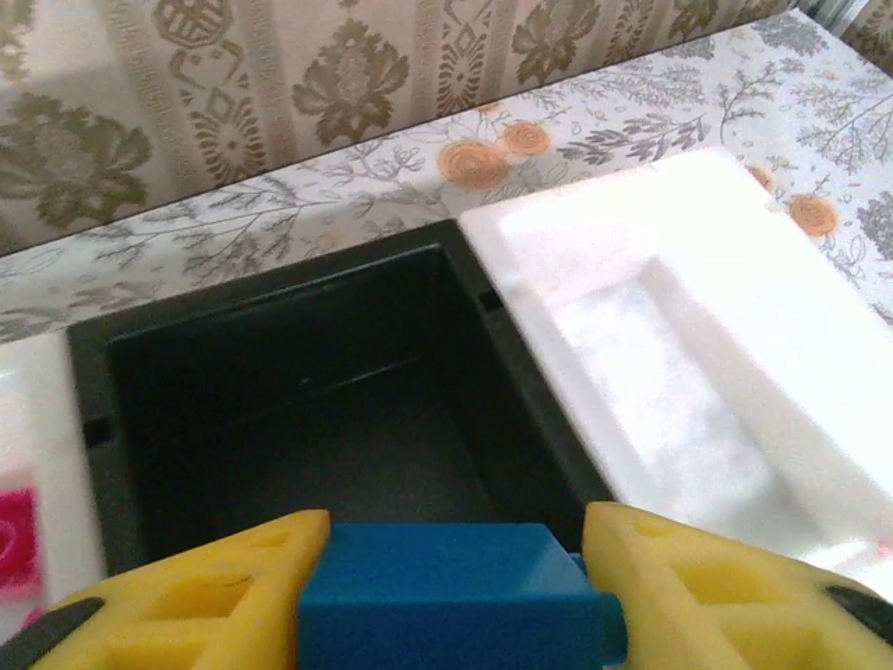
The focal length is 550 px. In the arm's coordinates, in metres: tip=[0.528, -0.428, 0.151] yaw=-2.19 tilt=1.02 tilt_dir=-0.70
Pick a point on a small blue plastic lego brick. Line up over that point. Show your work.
Small blue plastic lego brick: pixel (447, 598)
Spot straight below the gripper: (461, 534)
Gap right in the picture ≈ -0.005 m
Gap up in the picture ≈ -0.013 m
Picture right, in the arm's axes = (cos(yaw), sin(yaw)) = (cos(-2.19), sin(-2.19)) = (-0.580, -0.814)
Picture up, in the arm's axes = (-sin(yaw), cos(yaw)) = (0.814, -0.580)
Move = gap right * picture right + gap up * picture up = -0.005 * (-0.580, -0.814) + (-0.013) * (0.814, -0.580) = (-0.008, 0.012) m
Goal = tip + move = (0.528, -0.428) + (-0.008, 0.012) = (0.520, -0.416) m
Distance to move = sqrt((-0.008)^2 + 0.012^2) = 0.014 m
Lined up before moving (within 0.02 m)? 0.014 < 0.02, so yes
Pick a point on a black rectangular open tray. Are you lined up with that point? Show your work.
Black rectangular open tray: pixel (519, 408)
Spot straight below the gripper: (461, 534)
Gap right in the picture ≈ 0.024 m
Gap up in the picture ≈ 0.047 m
Picture right, in the arm's axes = (cos(yaw), sin(yaw)) = (cos(-2.19), sin(-2.19)) = (-0.580, -0.814)
Picture up, in the arm's axes = (-sin(yaw), cos(yaw)) = (0.814, -0.580)
Move = gap right * picture right + gap up * picture up = 0.024 * (-0.580, -0.814) + 0.047 * (0.814, -0.580) = (0.024, -0.047) m
Goal = tip + move = (0.528, -0.428) + (0.024, -0.047) = (0.552, -0.475) m
Distance to move = sqrt(0.024^2 + (-0.047)^2) = 0.053 m
Lined up (within 0.02 m)? 0.053 >= 0.02, so no
